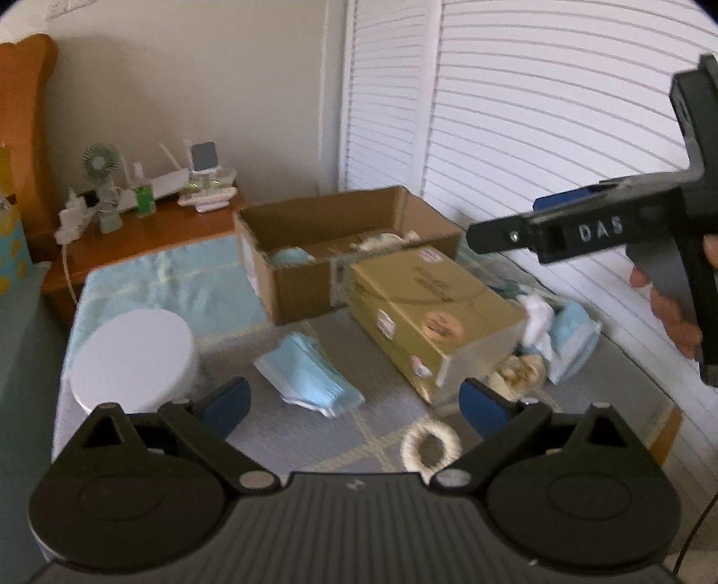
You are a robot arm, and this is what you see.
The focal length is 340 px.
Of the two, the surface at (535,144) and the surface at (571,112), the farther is the surface at (535,144).
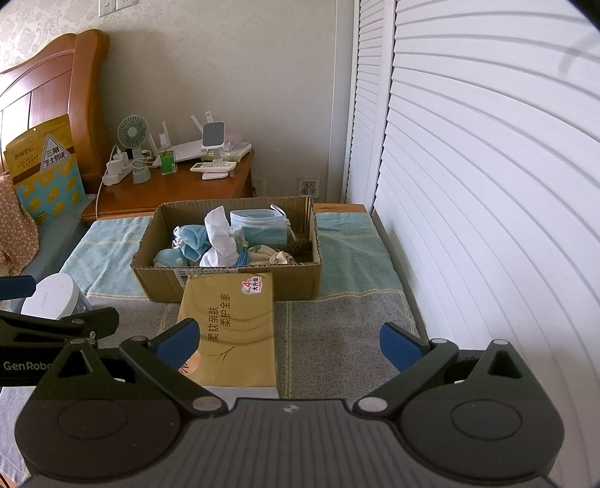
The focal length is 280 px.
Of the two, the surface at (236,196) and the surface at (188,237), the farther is the surface at (236,196).
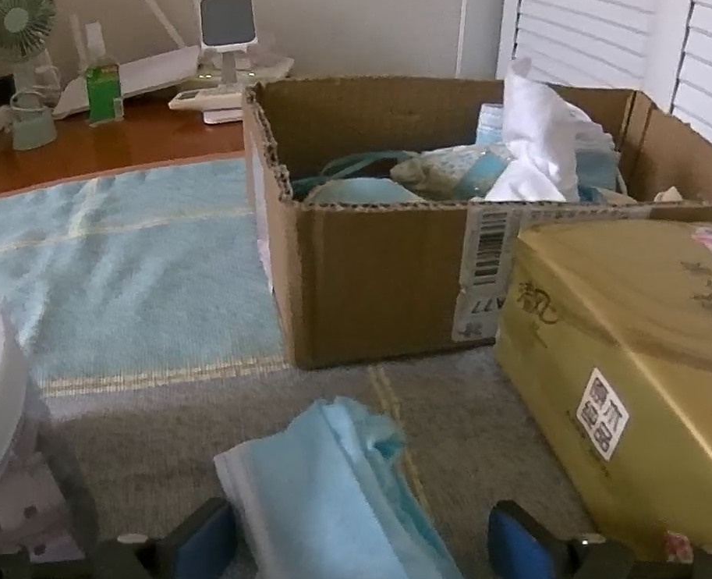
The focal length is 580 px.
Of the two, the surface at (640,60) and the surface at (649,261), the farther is the surface at (640,60).
